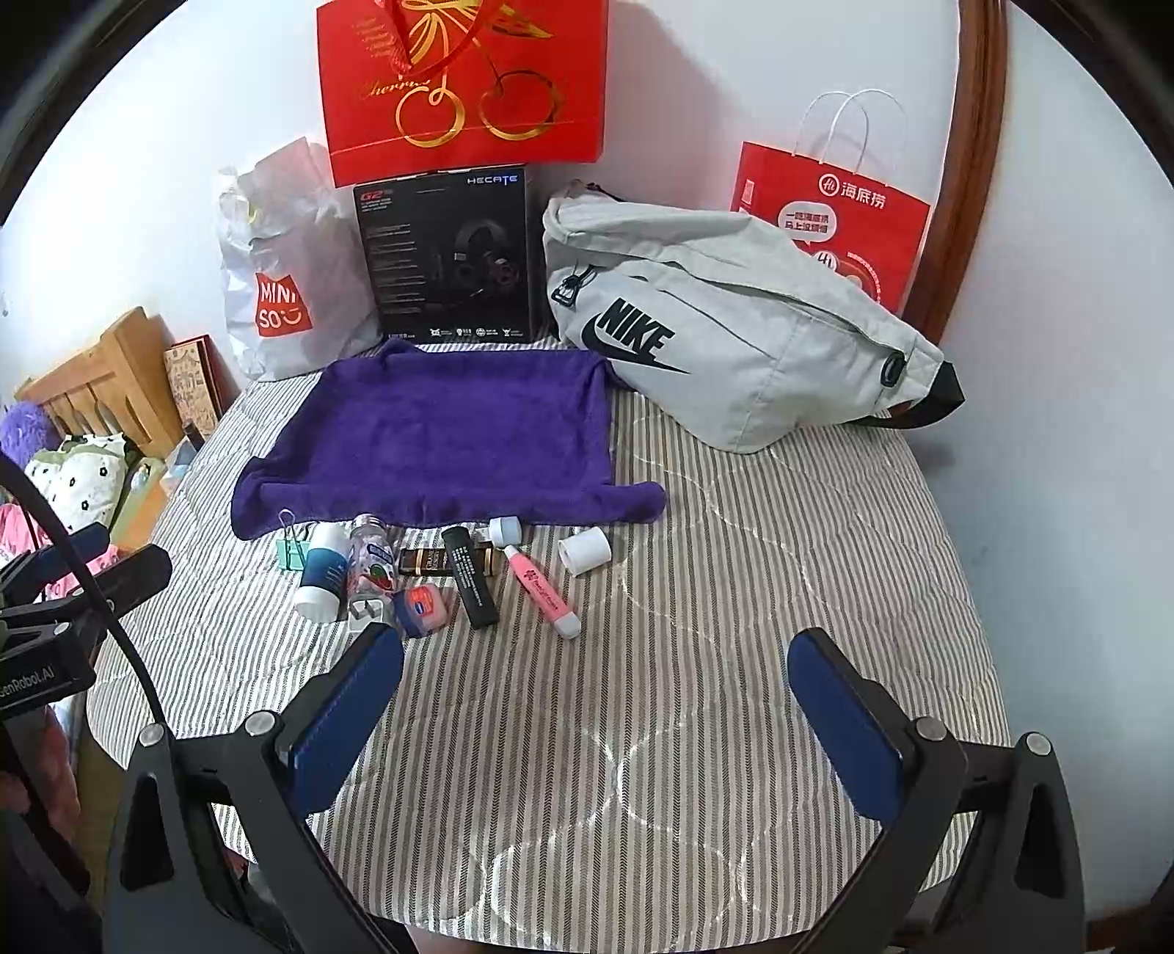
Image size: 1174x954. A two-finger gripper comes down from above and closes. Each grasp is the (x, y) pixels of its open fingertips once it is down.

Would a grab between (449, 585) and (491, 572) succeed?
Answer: Yes

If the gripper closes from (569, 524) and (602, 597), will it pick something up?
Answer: No

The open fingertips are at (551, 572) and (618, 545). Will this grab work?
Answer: Yes

